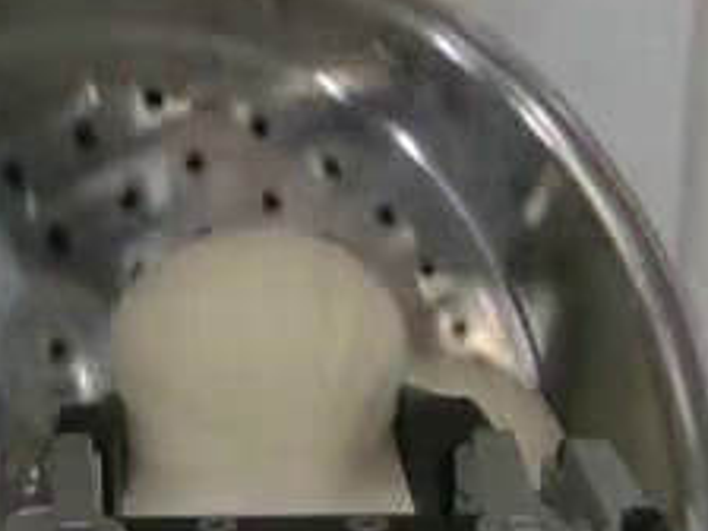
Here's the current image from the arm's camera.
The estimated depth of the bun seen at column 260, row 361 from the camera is 9 in.
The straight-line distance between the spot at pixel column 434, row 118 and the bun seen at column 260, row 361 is 5 in.
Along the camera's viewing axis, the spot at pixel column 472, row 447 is 8 in out.
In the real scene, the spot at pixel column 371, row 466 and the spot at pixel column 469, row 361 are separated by 4 in, point to point.
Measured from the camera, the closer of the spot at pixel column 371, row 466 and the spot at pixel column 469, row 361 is the spot at pixel column 371, row 466.
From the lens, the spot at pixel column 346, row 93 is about 12 in away.
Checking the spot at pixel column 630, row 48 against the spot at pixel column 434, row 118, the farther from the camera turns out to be the spot at pixel column 630, row 48.
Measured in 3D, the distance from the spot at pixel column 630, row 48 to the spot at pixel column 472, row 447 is 17 in.
